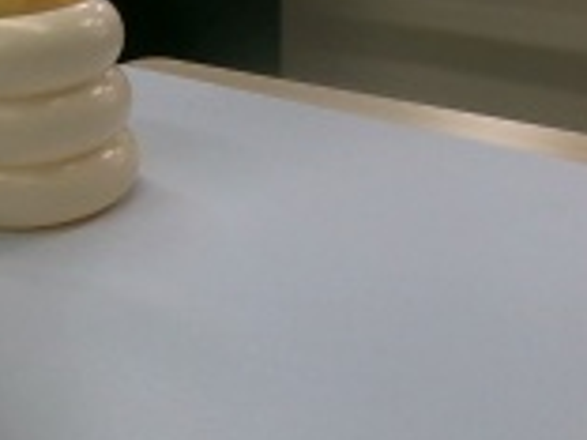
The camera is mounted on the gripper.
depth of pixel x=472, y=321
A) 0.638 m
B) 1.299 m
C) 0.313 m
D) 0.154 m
C
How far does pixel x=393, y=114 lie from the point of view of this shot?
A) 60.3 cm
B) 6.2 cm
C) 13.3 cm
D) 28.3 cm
A
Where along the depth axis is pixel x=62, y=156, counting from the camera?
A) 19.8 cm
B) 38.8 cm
B
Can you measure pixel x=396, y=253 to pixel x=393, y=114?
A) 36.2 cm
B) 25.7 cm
B
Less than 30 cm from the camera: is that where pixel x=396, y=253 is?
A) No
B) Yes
A
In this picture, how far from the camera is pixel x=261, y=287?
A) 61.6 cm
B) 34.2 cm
B
